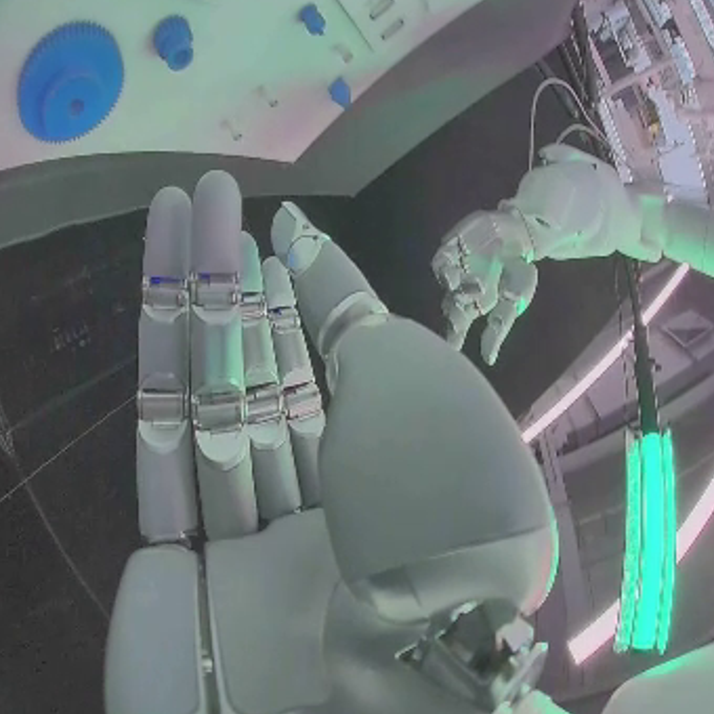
Measure the straight-line distance from pixel (303, 82) to pixel (423, 38). (in millimeters) Format: JSON
Answer: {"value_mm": 154}
When you look at this picture and think about how far things are from the camera, which would you say is nearer, pixel (173, 85) or pixel (565, 282)? Format: JSON
Answer: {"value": "pixel (173, 85)"}
Looking at this photo, what's the depth of pixel (303, 82)? (in millimeters) Format: JSON
Answer: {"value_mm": 219}
Between pixel (208, 53) and pixel (586, 276), which is further from where the shot was taken? Format: JSON
Answer: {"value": "pixel (586, 276)"}
distance from camera to pixel (334, 89)? (in millimeters) Format: JSON
Answer: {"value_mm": 244}
What depth would a depth sensor at the camera report for pixel (423, 38)? (in millimeters) Format: JSON
Answer: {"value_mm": 239}
